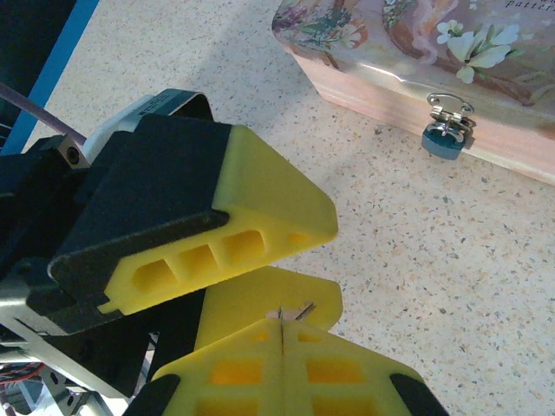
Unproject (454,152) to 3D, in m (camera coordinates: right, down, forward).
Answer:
(0.108, -0.036, 0.207)

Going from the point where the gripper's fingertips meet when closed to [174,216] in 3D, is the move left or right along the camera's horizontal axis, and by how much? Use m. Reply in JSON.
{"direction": "left", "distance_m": 0.024}

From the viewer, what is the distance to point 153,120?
10.3cm

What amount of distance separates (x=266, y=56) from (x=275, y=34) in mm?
115

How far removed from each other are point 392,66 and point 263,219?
0.455ft

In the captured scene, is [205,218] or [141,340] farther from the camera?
[141,340]

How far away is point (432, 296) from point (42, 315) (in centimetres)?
21.7

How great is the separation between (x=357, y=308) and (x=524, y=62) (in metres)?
0.174

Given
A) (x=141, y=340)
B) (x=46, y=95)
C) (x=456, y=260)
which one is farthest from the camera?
(x=46, y=95)

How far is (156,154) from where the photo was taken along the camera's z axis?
0.297 feet

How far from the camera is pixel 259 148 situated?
3.69 inches

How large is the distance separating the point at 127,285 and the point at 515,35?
189mm

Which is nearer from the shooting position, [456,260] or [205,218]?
[205,218]

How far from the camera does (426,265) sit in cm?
22.9

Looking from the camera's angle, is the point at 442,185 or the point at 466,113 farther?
the point at 442,185

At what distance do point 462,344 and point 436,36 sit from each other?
181mm

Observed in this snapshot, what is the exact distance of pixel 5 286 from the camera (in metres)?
0.073

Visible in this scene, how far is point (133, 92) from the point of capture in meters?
0.402

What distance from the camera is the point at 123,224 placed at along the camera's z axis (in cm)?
7.3

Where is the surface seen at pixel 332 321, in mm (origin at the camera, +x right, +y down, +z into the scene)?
(20, 41, 126)

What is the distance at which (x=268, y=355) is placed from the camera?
0.071 meters

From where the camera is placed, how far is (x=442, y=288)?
222 millimetres

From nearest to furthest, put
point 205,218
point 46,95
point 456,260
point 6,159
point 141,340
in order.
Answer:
point 205,218 < point 6,159 < point 141,340 < point 456,260 < point 46,95

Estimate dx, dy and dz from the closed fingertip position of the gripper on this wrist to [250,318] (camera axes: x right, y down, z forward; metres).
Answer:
(-0.012, 0.007, 0.038)

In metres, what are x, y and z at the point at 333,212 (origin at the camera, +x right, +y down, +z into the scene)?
(0.016, 0.000, 0.099)

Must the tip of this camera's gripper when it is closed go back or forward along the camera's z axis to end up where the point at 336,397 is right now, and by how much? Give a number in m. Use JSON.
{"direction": "back", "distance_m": 0.035}

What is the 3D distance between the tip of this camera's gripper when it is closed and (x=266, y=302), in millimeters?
42
